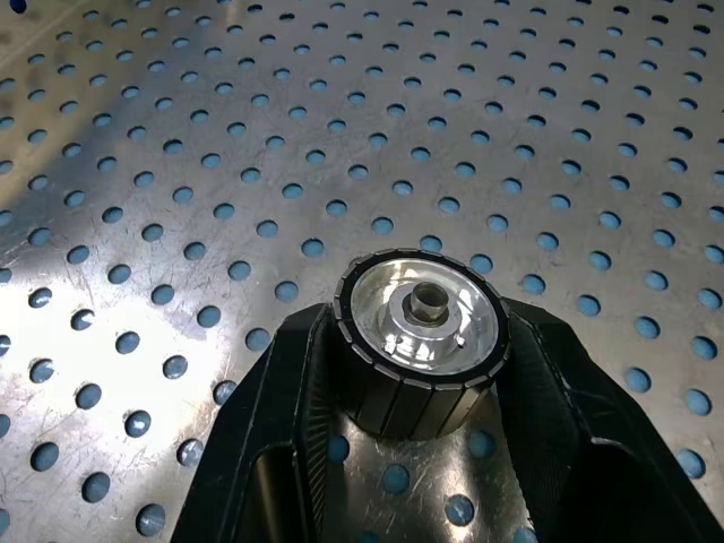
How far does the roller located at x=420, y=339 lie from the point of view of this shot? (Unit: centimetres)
The camera is 8.5 centimetres from the roller located at x=420, y=339.
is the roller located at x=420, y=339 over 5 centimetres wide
Nope
